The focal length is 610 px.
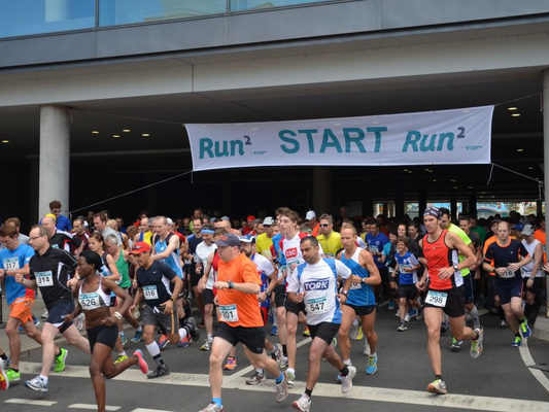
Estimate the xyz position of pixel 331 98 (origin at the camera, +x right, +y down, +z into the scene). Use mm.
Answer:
(1435, -2726, 15535)

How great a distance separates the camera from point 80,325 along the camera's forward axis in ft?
31.7

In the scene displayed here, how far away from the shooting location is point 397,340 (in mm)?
10073

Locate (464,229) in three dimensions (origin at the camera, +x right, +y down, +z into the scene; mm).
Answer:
(3721, 455, 12037)

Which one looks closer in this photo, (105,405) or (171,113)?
(105,405)

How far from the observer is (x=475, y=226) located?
15113 mm

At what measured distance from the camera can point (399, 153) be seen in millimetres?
12626

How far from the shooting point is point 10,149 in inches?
1052

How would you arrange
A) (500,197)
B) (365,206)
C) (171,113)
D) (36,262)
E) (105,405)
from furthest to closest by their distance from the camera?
1. (500,197)
2. (365,206)
3. (171,113)
4. (36,262)
5. (105,405)

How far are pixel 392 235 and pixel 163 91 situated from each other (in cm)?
615

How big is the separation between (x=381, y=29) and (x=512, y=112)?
23.4 ft

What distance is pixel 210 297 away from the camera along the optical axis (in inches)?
377

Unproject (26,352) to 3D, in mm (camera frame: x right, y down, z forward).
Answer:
(-3650, 2158, 9033)

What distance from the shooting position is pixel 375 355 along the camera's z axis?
7743 mm

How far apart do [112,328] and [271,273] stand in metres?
2.63

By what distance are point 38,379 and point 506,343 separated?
697cm

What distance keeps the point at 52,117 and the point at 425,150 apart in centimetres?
907

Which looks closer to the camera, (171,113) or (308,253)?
(308,253)

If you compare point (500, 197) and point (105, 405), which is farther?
point (500, 197)

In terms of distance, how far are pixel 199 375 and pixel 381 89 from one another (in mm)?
8205

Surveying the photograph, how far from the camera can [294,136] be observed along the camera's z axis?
44.2 ft

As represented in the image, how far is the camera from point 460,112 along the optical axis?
12061mm

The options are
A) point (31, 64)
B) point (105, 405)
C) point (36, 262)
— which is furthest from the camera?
point (31, 64)
